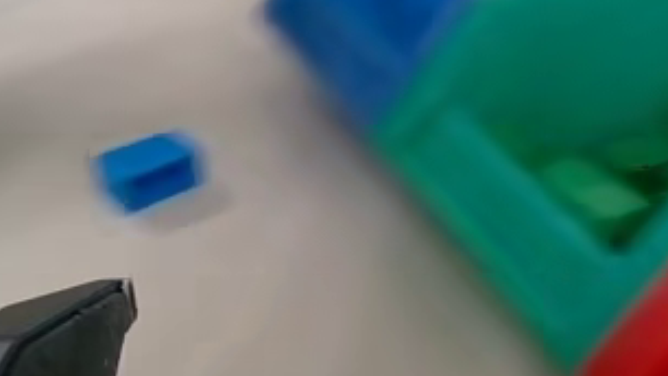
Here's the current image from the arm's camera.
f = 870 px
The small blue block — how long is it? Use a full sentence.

A ruler laid along the small blue block would read about 0.034 m.

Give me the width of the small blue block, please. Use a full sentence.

The width across the small blue block works out to 0.022 m.

